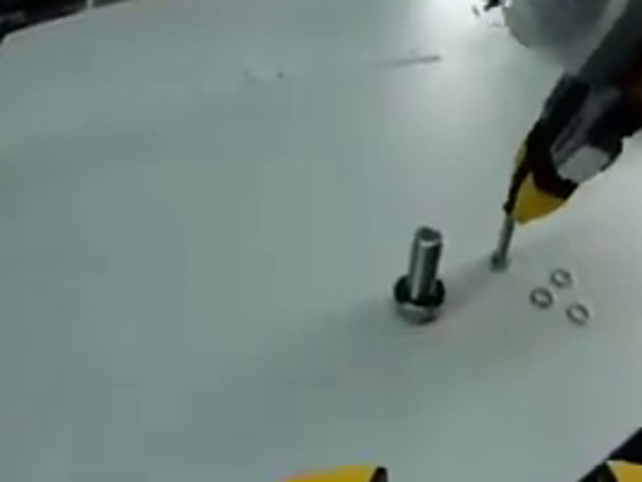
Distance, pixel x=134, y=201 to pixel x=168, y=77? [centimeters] ~29.0 cm
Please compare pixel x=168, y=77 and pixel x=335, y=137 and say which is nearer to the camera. Pixel x=335, y=137
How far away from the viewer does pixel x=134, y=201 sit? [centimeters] ~45.9 cm
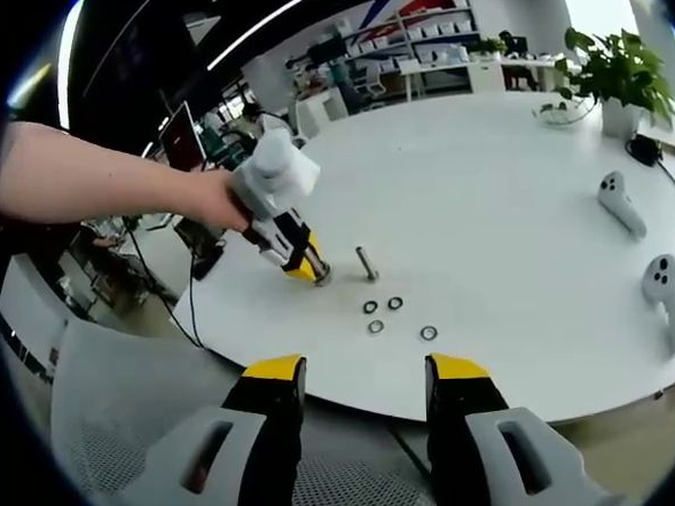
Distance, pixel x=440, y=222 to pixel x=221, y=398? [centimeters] ~43.6 cm
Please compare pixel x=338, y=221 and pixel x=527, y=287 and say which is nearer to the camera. Pixel x=527, y=287
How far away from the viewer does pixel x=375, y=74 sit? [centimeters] ~397.5 cm
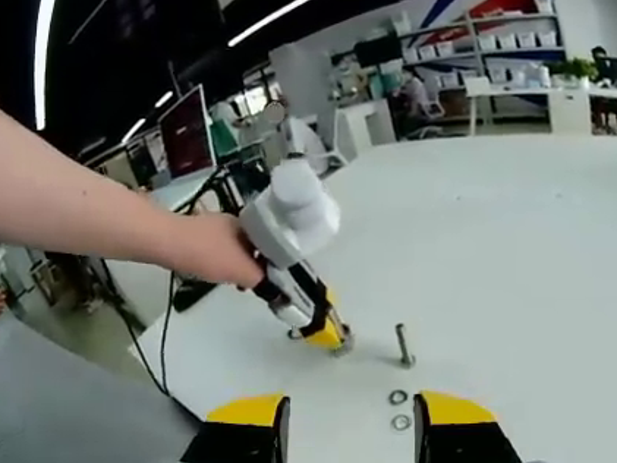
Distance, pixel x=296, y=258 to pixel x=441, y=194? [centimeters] ~51.0 cm
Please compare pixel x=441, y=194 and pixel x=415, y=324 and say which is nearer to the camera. Pixel x=415, y=324
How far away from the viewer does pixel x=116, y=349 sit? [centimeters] ~204.9 cm
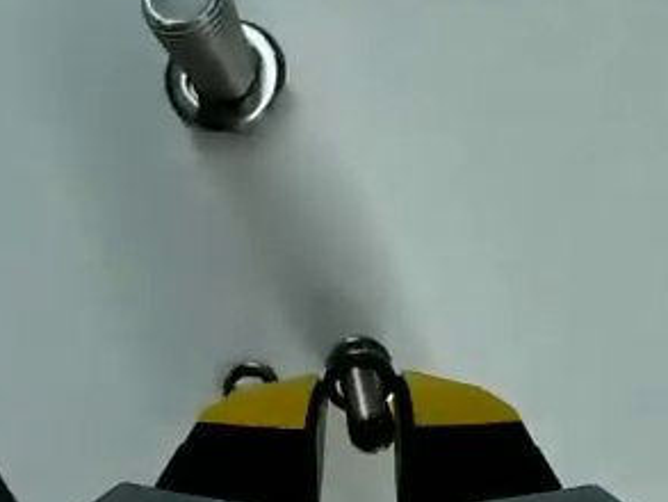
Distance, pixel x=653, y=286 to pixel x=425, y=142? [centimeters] ~10.4 cm
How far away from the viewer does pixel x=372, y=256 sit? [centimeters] ~15.1 cm
